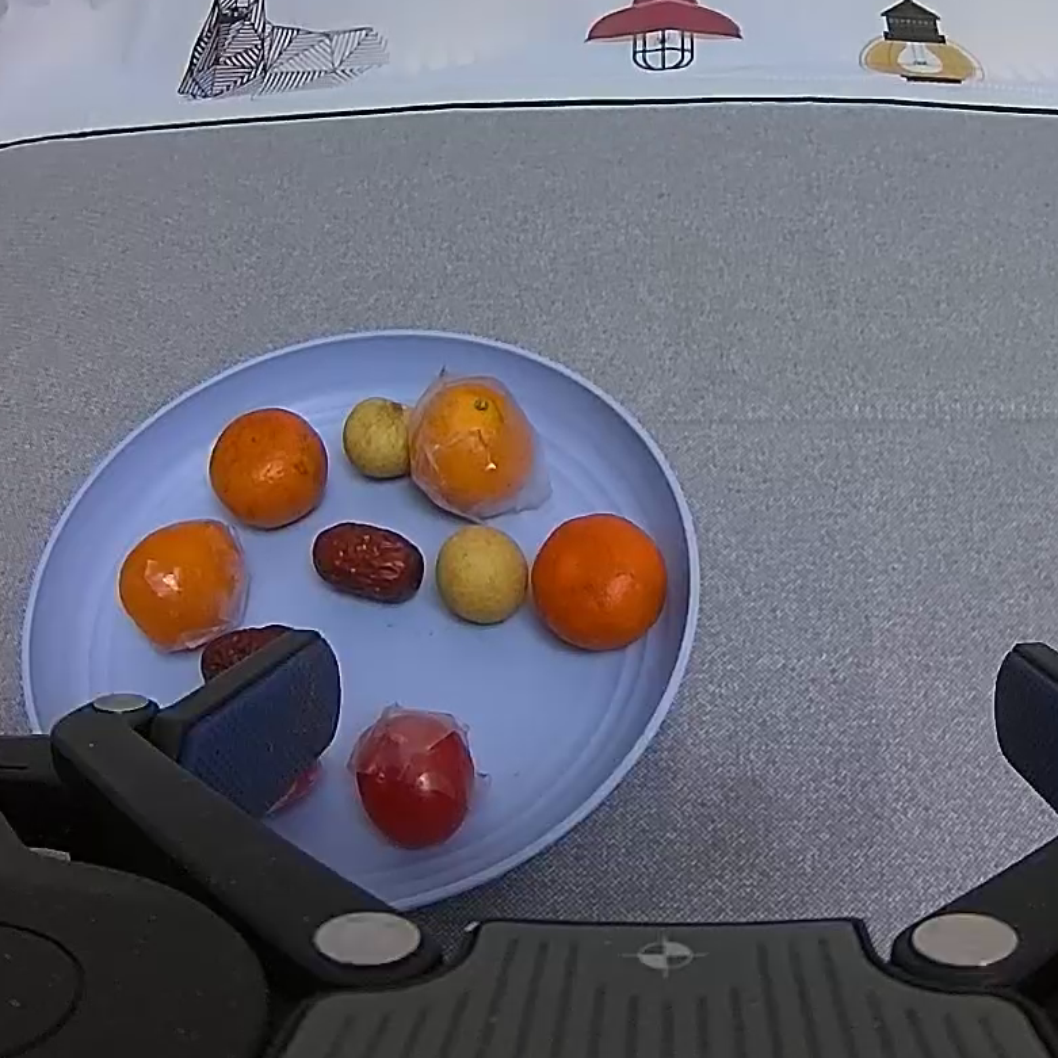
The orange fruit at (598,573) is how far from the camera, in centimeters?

25.9 cm, roughly.

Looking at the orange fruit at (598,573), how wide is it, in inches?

I'd say 1.4 in.

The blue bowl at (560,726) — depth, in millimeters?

Its depth is about 256 mm.

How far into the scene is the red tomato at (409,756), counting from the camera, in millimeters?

That's 223 mm.

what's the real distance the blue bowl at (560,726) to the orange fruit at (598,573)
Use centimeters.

Best guess: 4.2 cm.

